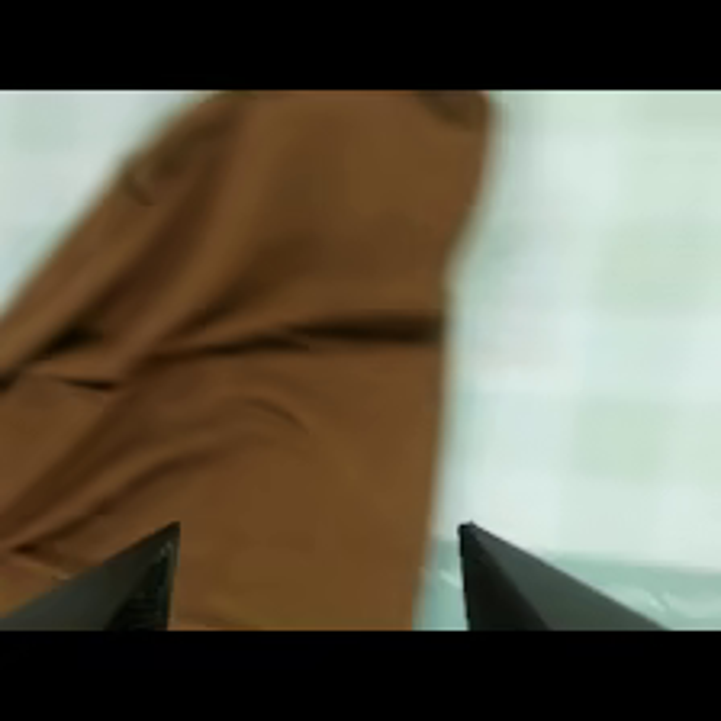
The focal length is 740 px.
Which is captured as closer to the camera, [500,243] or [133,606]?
[133,606]

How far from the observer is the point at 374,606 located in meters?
0.37

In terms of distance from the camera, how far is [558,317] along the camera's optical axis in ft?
1.10

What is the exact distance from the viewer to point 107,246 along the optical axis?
381mm

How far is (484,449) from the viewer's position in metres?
0.35

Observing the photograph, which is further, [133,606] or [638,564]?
[638,564]

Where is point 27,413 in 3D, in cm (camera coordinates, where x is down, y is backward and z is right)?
(0.7, -39.7, -15.4)

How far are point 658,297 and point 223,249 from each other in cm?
19.8

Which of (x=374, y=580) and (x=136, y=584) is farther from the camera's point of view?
(x=374, y=580)

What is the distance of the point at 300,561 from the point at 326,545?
16 mm

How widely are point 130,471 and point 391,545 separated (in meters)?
0.14

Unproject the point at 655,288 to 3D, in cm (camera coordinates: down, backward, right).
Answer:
(-4.8, -31.7, 14.6)

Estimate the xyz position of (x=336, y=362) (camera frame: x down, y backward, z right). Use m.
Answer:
(-0.019, -0.373, 0.012)

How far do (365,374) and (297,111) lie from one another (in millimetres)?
129

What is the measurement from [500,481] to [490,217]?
12.4cm

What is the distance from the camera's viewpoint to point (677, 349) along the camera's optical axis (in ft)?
1.04

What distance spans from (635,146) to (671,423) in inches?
4.69

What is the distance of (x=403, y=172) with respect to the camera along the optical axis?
13.32 inches

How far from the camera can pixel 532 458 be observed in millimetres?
348

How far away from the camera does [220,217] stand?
358mm

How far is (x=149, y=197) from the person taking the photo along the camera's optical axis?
0.37 meters
